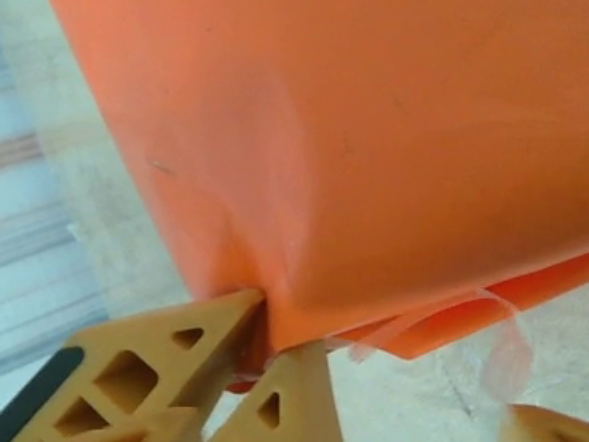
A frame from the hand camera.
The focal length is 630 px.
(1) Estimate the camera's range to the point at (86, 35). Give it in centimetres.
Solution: 17
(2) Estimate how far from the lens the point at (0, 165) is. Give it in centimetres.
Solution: 75
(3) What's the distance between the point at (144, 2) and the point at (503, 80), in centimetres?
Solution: 8
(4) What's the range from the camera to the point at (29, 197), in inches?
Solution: 30
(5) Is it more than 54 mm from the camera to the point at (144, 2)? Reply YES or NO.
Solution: YES
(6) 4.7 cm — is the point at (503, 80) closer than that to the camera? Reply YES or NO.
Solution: NO
